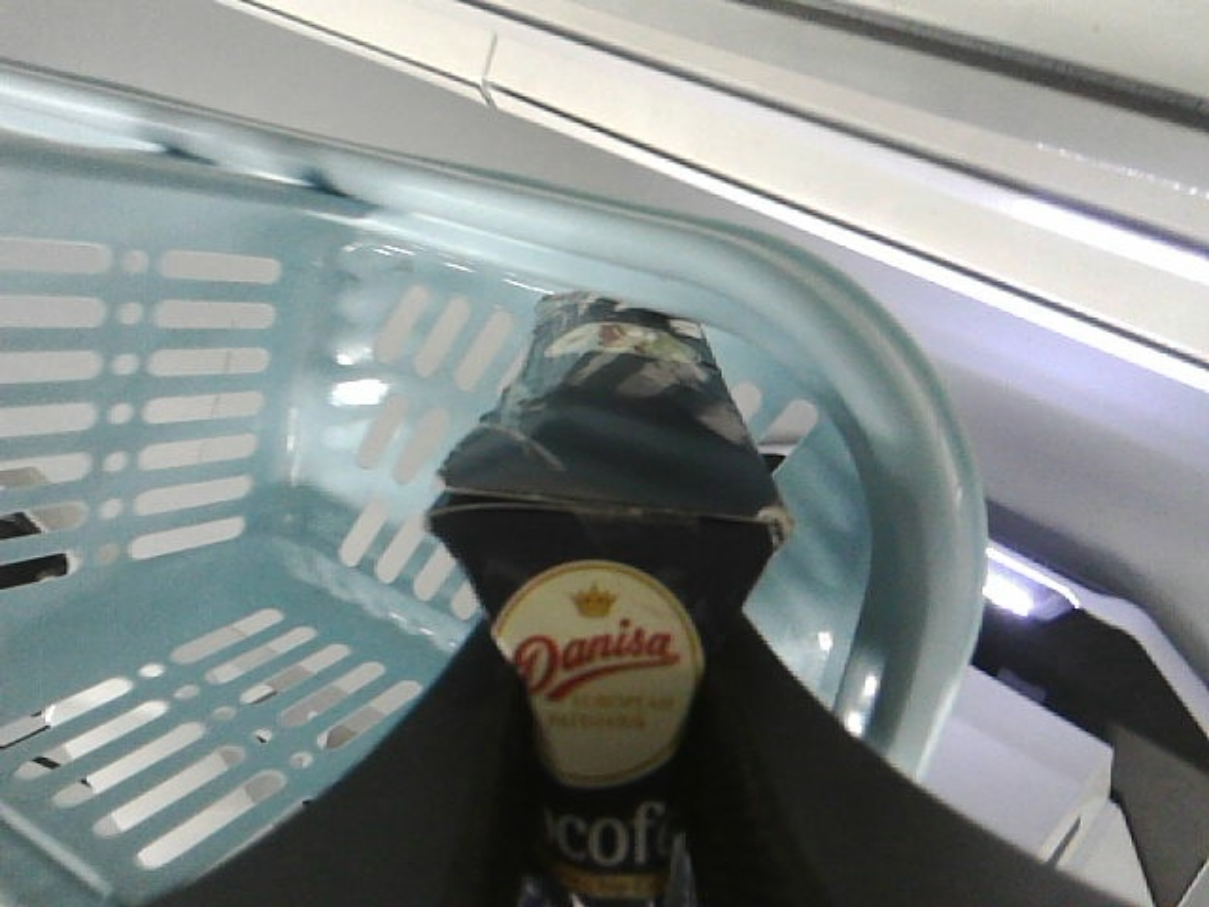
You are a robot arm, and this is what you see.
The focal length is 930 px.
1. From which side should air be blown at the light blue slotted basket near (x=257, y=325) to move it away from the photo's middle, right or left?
Right
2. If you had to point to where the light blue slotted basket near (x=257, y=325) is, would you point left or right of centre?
Left
